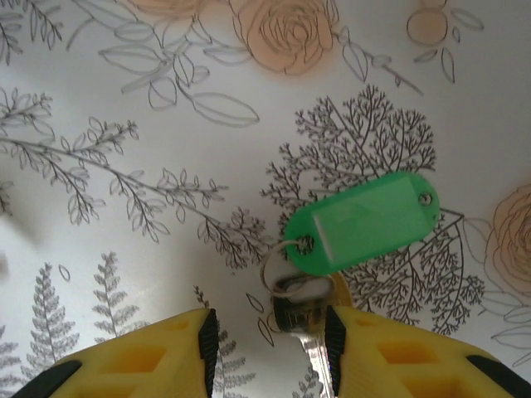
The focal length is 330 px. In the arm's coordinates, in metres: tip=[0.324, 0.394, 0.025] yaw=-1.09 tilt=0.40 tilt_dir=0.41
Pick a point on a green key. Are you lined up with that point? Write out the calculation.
Green key: at (357, 225)
Spot straight below the gripper: (270, 310)
Error right in the image ≈ 0.026 m
Error up in the image ≈ 0.027 m
Image right, in the arm's axes = (cos(yaw), sin(yaw)) = (cos(-1.09), sin(-1.09)) = (0.462, -0.887)
Image up, in the arm's axes = (-sin(yaw), cos(yaw)) = (0.887, 0.462)
Move = error right × image right + error up × image up = 0.026 × (0.462, -0.887) + 0.027 × (0.887, 0.462) = (0.036, -0.011) m
Goal = tip + move = (0.324, 0.394) + (0.036, -0.011) = (0.360, 0.383) m
Distance to move = √(0.036² + (-0.011)²) = 0.038 m
Lined up (within 0.02 m)? 0.038 ≥ 0.02, so no
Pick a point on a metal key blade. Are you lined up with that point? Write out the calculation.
Metal key blade: at (314, 347)
Spot straight below the gripper: (270, 310)
Error right in the image ≈ 0.014 m
Error up in the image ≈ -0.013 m
Image right, in the arm's axes = (cos(yaw), sin(yaw)) = (cos(-1.09), sin(-1.09)) = (0.462, -0.887)
Image up, in the arm's axes = (-sin(yaw), cos(yaw)) = (0.887, 0.462)
Move = error right × image right + error up × image up = 0.014 × (0.462, -0.887) + (-0.013) × (0.887, 0.462) = (-0.005, -0.018) m
Goal = tip + move = (0.324, 0.394) + (-0.005, -0.018) = (0.319, 0.376) m
Distance to move = √((-0.005)² + (-0.018)²) = 0.019 m
Lined up (within 0.02 m)? 0.019 < 0.02, so yes
